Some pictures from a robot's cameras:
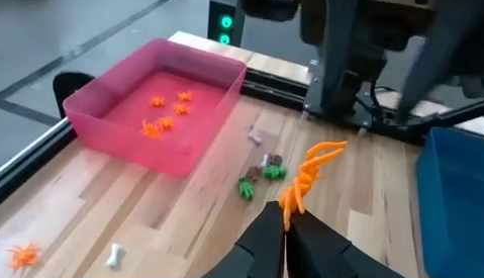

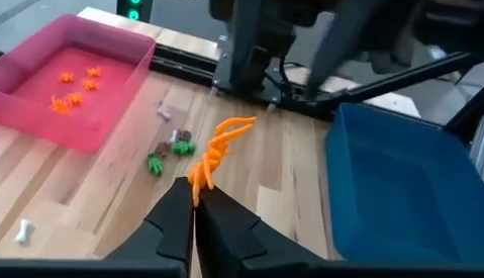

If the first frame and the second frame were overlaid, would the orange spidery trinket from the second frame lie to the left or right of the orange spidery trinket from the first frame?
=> left
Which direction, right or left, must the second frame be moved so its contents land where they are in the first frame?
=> right
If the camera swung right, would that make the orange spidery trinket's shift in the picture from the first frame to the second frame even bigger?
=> yes
